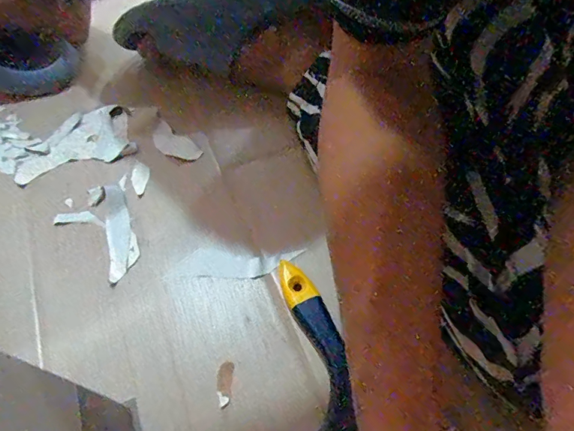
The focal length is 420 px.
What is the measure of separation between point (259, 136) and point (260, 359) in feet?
0.75

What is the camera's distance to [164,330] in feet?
1.17

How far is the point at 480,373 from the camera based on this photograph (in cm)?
28.4

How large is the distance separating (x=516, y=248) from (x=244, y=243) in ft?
0.73

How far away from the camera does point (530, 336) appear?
0.890 feet

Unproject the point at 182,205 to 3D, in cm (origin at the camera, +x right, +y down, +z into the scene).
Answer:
(-10.7, -1.0, 42.7)

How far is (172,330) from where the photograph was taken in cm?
35.8

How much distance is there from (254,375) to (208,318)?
6.1cm

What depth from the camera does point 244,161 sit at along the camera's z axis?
0.45 metres

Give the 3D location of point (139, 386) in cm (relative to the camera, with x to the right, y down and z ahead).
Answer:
(-11.8, 13.6, 33.2)

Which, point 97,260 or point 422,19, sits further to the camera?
point 97,260

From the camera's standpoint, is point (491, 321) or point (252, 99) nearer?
point (491, 321)

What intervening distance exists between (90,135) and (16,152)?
80mm

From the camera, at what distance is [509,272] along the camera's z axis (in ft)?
0.94

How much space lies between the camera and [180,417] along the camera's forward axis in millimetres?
320

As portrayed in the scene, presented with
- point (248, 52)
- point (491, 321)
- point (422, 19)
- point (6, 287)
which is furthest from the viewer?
point (248, 52)

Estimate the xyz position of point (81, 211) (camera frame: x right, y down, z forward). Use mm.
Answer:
(-208, -4, 415)

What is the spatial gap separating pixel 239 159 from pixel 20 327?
10.21 inches

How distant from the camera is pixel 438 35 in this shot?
32.9 cm

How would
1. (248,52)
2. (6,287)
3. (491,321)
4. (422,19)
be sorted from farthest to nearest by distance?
(248,52)
(6,287)
(422,19)
(491,321)

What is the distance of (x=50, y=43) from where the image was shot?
1.646 feet

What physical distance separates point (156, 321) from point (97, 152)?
0.21 m
